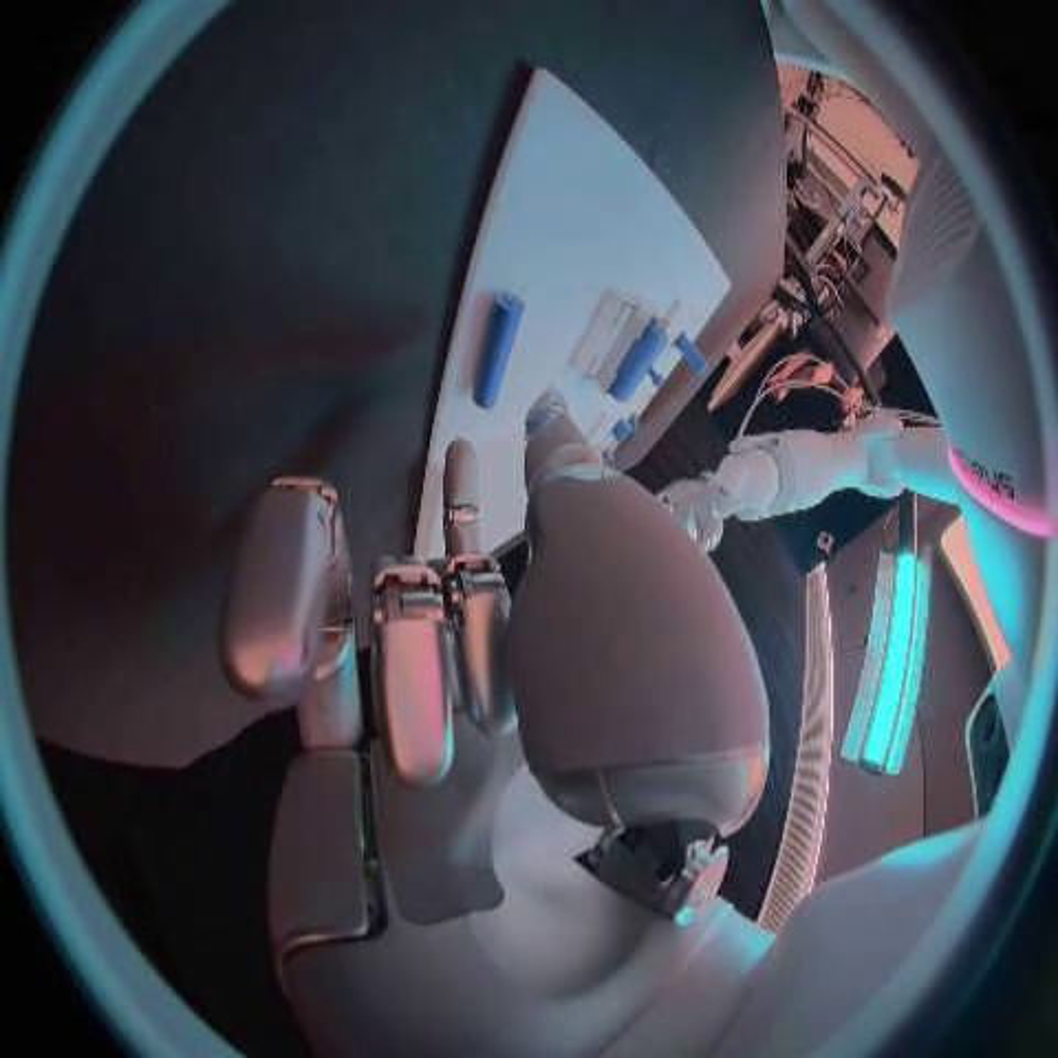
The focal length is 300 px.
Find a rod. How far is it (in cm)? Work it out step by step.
Location: (501, 347)
Edge pixels: (479, 404), (512, 294)
Apparent span = √((512 - 479)² + (404 - 294)²) = 115 px
Actual span ≈ 4.9 cm
Depth = focal length × actual span / apparent span = 300 × 4.9 / 115 = 12.8 cm
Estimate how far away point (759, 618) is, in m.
1.50
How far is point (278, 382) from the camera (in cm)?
8.4
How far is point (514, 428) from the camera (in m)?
0.22
